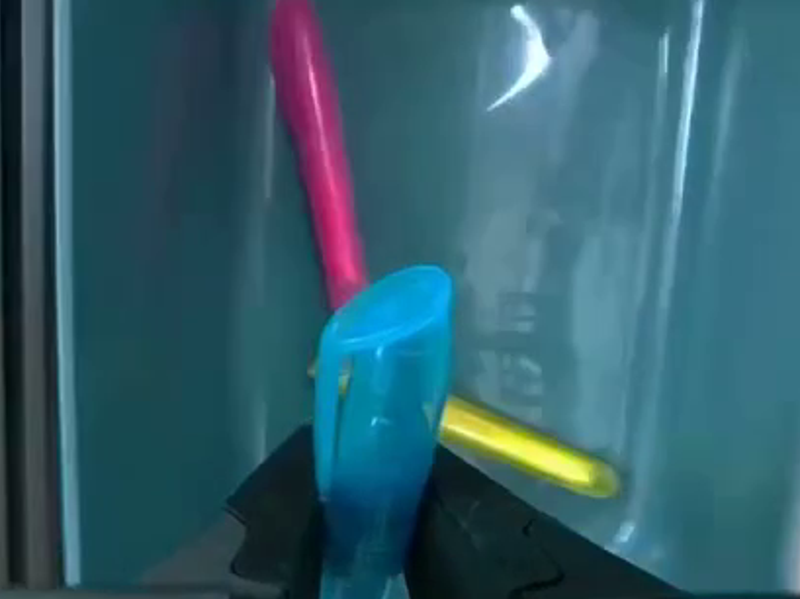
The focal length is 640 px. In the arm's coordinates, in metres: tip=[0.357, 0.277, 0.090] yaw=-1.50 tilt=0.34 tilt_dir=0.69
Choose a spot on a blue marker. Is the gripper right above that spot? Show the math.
Blue marker: at (382, 376)
Going straight down, the gripper lands at: (369, 463)
Error right in the picture: about 0.006 m
Error up in the picture: about 0.020 m
Picture right, in the arm's axes = (cos(yaw), sin(yaw)) = (cos(-1.50), sin(-1.50)) = (0.071, -0.997)
Picture up, in the arm's axes = (-sin(yaw), cos(yaw)) = (0.997, 0.071)
Move = error right * picture right + error up * picture up = 0.006 * (0.071, -0.997) + 0.020 * (0.997, 0.071) = (0.020, -0.005) m
New position = tip + move = (0.357, 0.277) + (0.020, -0.005) = (0.377, 0.272) m
Length of the move = sqrt(0.020^2 + (-0.005)^2) = 0.021 m
Lined up (within 0.02 m)? 0.021 >= 0.02, so no
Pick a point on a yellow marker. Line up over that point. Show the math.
Yellow marker: at (478, 431)
Going straight down, the gripper lands at: (369, 463)
Error right in the picture: about 0.022 m
Error up in the picture: about -0.007 m (as if seen from straight overhead; perspective puts the point's pixel above the landing spot)
Picture right, in the arm's axes = (cos(yaw), sin(yaw)) = (cos(-1.50), sin(-1.50)) = (0.071, -0.997)
Picture up, in the arm's axes = (-sin(yaw), cos(yaw)) = (0.997, 0.071)
Move = error right * picture right + error up * picture up = 0.022 * (0.071, -0.997) + (-0.007) * (0.997, 0.071) = (-0.005, -0.022) m
New position = tip + move = (0.357, 0.277) + (-0.005, -0.022) = (0.352, 0.255) m
Length of the move = sqrt((-0.005)^2 + (-0.022)^2) = 0.023 m
Lined up to begin with (within 0.02 m)? 0.023 >= 0.02, so no
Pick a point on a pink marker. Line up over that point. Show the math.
Pink marker: at (296, 40)
Going straight down, the gripper lands at: (369, 463)
Error right in the picture: about -0.026 m
Error up in the picture: about 0.095 m
Picture right, in the arm's axes = (cos(yaw), sin(yaw)) = (cos(-1.50), sin(-1.50)) = (0.071, -0.997)
Picture up, in the arm's axes = (-sin(yaw), cos(yaw)) = (0.997, 0.071)
Move = error right * picture right + error up * picture up = -0.026 * (0.071, -0.997) + 0.095 * (0.997, 0.071) = (0.093, 0.033) m
New position = tip + move = (0.357, 0.277) + (0.093, 0.033) = (0.450, 0.310) m
Length of the move = sqrt(0.093^2 + 0.033^2) = 0.099 m
Lined up to begin with (within 0.02 m)? 0.099 >= 0.02, so no
